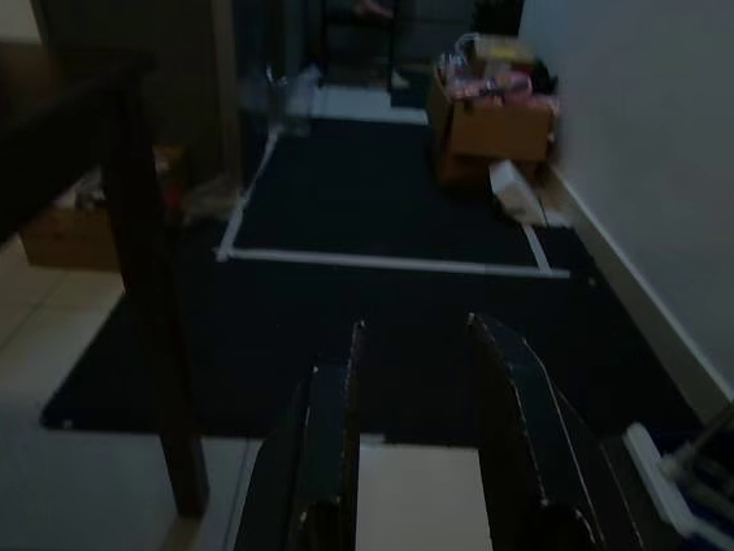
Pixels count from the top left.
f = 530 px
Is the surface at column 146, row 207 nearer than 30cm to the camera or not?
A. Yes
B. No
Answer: B
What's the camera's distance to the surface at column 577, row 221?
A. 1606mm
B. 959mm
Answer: A
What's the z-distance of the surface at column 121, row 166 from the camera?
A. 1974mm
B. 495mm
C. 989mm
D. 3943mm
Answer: B
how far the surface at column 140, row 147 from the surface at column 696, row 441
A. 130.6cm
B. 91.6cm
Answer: B
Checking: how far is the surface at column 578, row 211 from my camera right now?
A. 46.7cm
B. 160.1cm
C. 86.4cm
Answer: B
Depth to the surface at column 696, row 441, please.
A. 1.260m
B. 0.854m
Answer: B
